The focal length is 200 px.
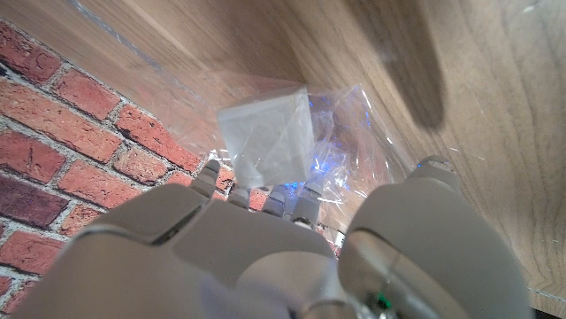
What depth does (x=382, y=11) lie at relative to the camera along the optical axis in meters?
0.092

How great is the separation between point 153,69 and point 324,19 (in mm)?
244

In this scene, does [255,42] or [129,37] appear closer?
[255,42]

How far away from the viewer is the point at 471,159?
14.9cm

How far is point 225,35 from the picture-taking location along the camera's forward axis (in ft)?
0.482

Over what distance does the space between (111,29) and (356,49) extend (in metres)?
0.257

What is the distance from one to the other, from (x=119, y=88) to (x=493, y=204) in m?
0.584

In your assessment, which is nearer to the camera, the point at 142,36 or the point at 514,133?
the point at 514,133

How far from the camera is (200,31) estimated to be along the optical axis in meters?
0.155

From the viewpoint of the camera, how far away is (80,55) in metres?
0.321

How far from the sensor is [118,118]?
41.9 cm

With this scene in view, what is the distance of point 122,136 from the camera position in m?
0.423

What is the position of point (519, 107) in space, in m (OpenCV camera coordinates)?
(0.122, -0.028, 0.103)

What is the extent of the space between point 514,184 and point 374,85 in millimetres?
136

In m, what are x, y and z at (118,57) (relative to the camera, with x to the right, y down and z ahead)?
(-0.227, -0.135, 0.264)

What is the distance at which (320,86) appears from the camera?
0.468ft

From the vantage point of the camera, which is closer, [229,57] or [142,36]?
[229,57]

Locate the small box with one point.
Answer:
(268,137)
